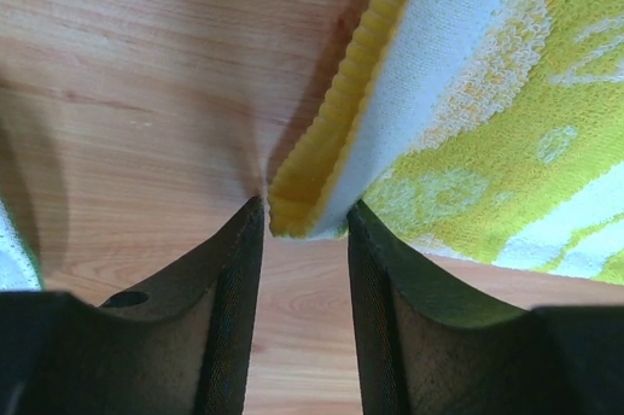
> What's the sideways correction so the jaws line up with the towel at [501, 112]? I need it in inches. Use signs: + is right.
2.1
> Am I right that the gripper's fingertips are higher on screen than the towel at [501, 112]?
no
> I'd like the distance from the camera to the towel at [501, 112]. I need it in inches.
4.9
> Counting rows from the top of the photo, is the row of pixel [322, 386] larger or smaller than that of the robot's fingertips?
larger
